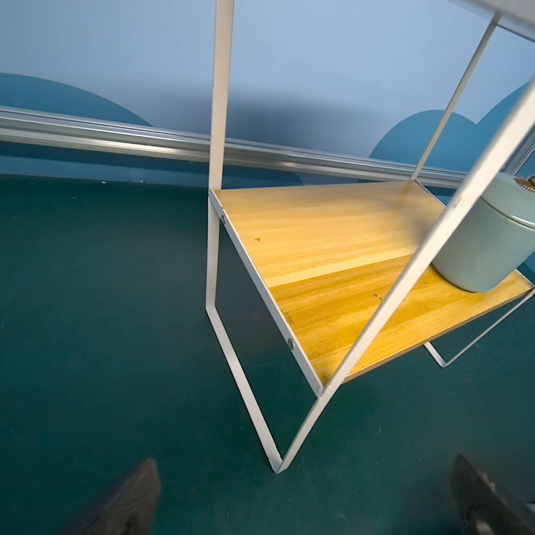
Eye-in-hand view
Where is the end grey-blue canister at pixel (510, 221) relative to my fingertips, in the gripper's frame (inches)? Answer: Right by 6.0 inches, up by 1.1 inches, forward by 6.2 inches.
